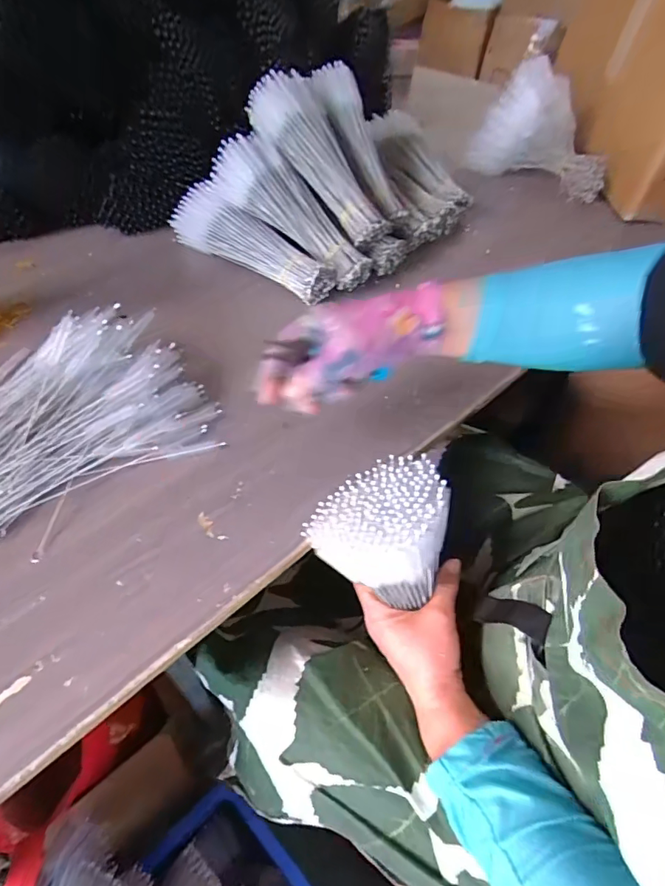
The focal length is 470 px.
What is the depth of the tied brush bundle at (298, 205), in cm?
61.4
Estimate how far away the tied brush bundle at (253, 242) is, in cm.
62.2
